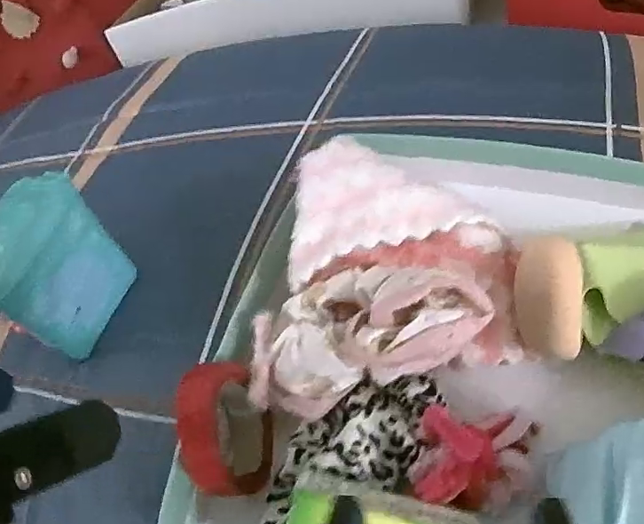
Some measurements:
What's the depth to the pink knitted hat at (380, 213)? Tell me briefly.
Maybe 22.2 centimeters.
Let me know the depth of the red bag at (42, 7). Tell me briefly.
Roughly 59.3 centimeters.
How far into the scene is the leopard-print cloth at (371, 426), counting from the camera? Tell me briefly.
19.4 centimeters.
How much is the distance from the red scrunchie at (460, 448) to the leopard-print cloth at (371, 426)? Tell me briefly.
About 3.6 centimeters apart.
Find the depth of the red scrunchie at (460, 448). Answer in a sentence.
It's about 17.2 centimeters away.
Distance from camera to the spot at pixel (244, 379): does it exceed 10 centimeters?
yes
